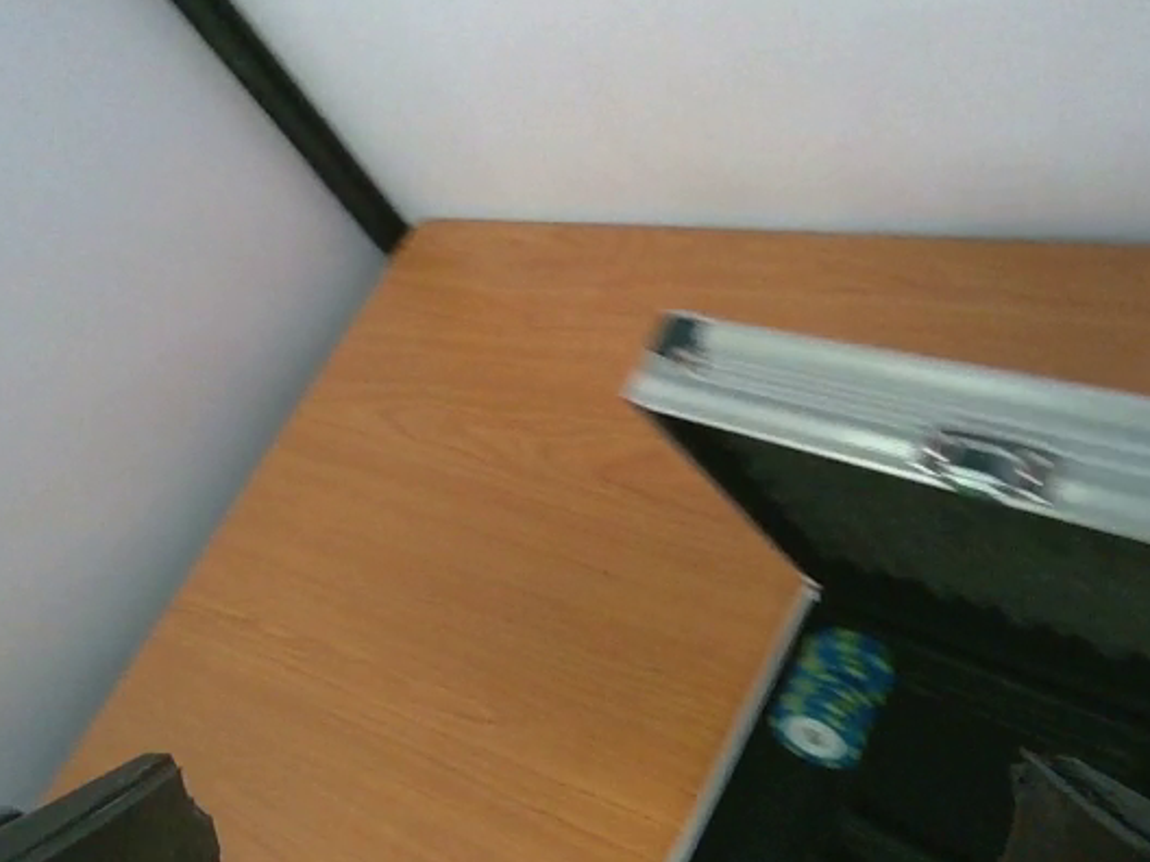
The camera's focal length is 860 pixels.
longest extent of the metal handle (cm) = 3.0
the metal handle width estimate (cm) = 1.3
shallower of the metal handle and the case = metal handle
